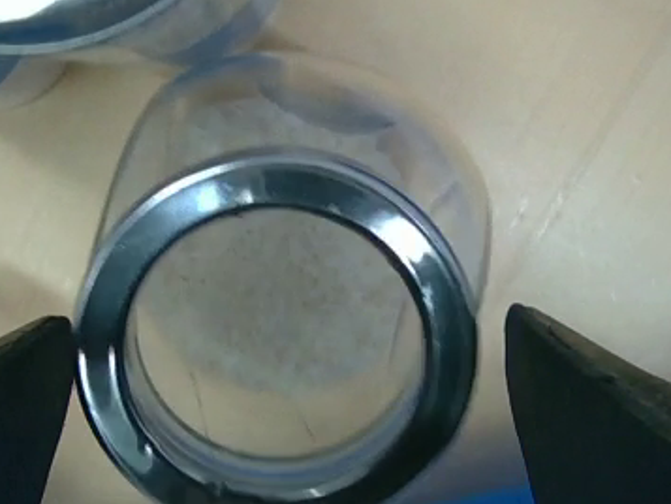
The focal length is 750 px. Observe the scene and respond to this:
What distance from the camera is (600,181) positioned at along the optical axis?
0.230 metres

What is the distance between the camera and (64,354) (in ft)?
0.479

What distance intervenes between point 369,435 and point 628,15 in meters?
0.157

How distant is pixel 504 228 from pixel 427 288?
11.4 centimetres

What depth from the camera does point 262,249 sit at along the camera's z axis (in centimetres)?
23.0

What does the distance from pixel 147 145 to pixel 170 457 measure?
0.362 feet

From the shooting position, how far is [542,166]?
0.228 m

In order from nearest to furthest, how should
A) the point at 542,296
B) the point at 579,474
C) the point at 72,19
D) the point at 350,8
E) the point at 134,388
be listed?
the point at 72,19 → the point at 579,474 → the point at 134,388 → the point at 350,8 → the point at 542,296

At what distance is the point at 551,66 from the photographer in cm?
22.2

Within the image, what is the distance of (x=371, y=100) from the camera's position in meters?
0.219

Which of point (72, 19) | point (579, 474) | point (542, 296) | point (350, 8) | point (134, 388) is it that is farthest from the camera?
point (542, 296)

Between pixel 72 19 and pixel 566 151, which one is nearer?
pixel 72 19

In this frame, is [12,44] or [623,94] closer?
[12,44]

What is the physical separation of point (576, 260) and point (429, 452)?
124 mm

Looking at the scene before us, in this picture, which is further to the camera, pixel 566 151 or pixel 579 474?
pixel 566 151

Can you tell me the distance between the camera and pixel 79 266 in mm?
225

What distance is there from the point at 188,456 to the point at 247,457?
11 millimetres

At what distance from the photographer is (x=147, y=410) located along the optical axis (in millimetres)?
128

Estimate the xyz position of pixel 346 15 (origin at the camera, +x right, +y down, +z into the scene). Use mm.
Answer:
(3, -69, 214)

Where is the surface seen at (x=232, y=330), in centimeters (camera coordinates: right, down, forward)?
(-3.2, 2.4, 23.2)

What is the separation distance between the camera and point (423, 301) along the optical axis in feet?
0.410

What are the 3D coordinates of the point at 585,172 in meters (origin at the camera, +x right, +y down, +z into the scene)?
(0.076, -0.025, 0.229)

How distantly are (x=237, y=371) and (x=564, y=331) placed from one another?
0.133 metres
